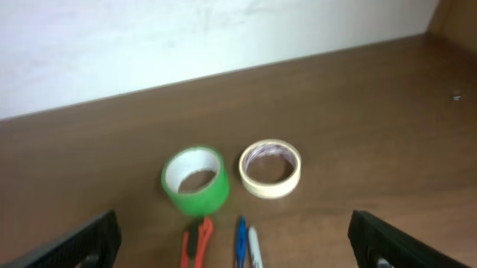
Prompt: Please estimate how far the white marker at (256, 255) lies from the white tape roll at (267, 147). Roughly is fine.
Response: Looks like 0.17m.

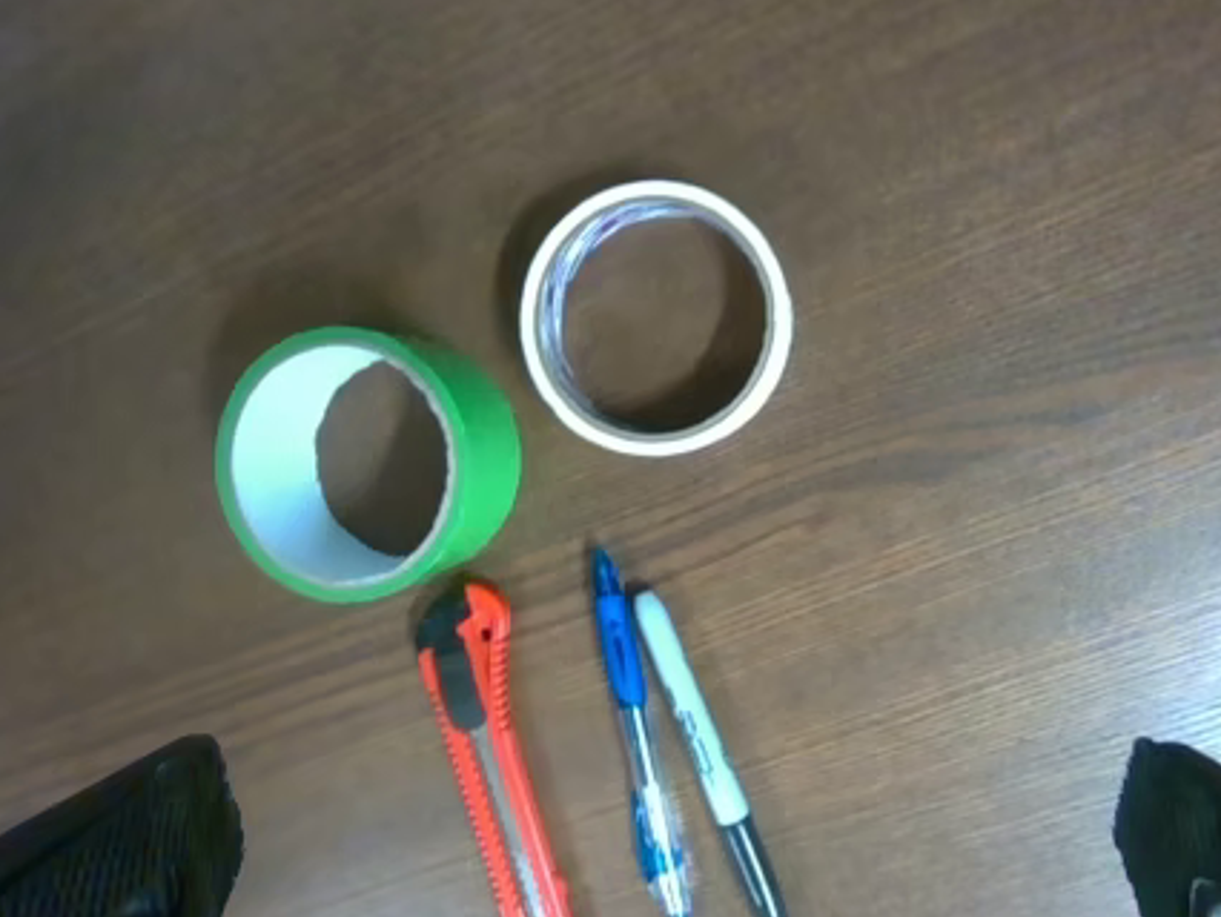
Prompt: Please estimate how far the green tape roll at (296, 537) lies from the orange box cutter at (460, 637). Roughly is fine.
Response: Looks like 0.07m.

